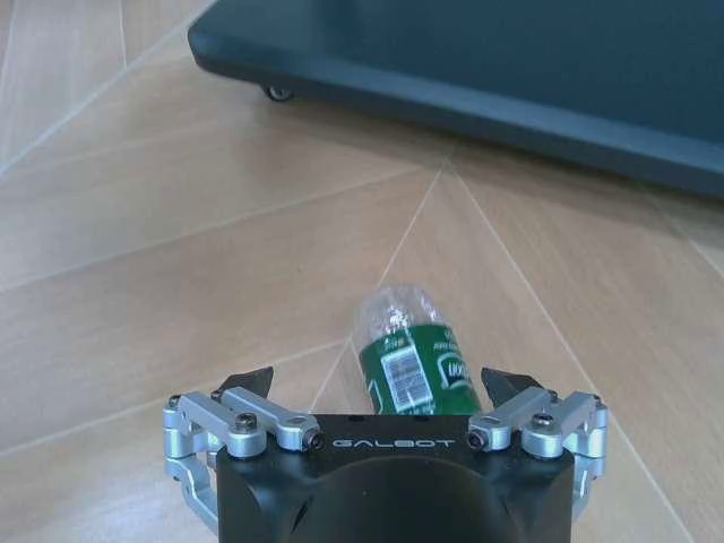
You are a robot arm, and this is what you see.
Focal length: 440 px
> So how far away from us is the point at column 266, row 359 in this picture?
316mm
> How far does the camera sit from the point at column 639, row 499?
256mm
> Any idea how far the point at column 153, row 447 is from the point at column 344, row 26?
365mm
